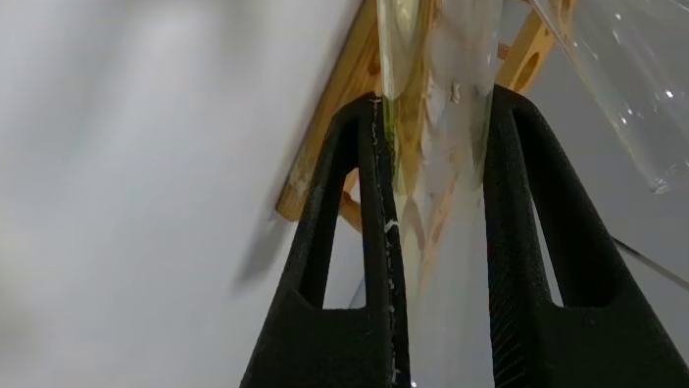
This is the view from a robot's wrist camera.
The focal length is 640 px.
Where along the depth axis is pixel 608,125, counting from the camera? Roughly 18.6 inches.
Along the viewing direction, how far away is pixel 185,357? Roughly 15.1 inches.
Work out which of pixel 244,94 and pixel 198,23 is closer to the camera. Pixel 198,23.
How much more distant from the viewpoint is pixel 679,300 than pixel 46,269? Roughly 9.0 inches.
